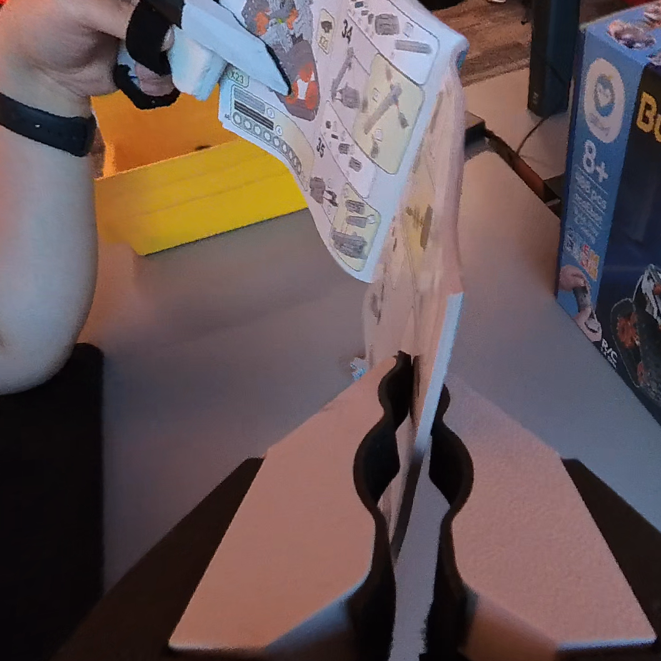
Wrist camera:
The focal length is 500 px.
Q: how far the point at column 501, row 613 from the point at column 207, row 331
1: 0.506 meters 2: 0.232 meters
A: 1
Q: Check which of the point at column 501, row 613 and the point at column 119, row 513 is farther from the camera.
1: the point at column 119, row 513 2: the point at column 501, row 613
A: 1
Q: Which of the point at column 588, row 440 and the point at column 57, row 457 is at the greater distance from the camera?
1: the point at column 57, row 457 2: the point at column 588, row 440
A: 1
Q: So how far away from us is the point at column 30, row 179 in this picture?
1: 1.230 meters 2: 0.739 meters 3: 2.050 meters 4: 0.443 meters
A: 4
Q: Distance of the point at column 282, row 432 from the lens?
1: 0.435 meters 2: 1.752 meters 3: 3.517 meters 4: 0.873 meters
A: 1
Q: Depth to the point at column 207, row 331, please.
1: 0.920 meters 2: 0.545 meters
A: 2
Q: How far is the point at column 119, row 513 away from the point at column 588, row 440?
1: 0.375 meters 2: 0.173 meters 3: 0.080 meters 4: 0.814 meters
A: 1
